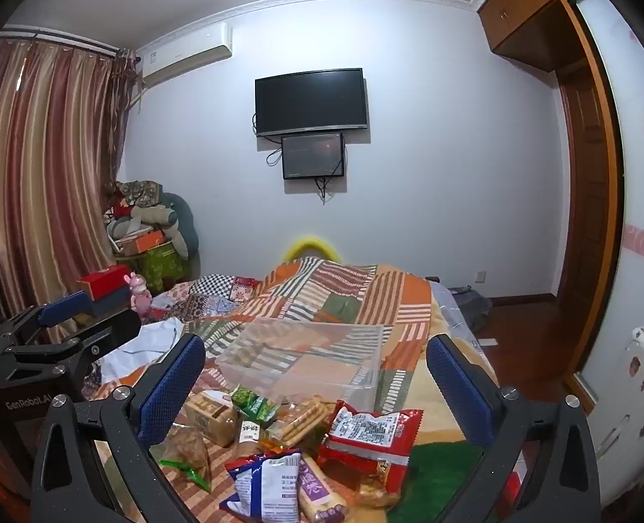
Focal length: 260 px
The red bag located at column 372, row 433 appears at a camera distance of 22.6 centimeters.
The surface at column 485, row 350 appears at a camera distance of 128.0 centimeters.
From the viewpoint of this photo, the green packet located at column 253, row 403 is 31.4 centimeters away.
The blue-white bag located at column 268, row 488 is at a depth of 18.0 centimeters.
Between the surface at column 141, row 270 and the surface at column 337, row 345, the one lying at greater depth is the surface at column 141, row 270.
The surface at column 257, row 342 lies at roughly 50.9 centimeters from the camera.
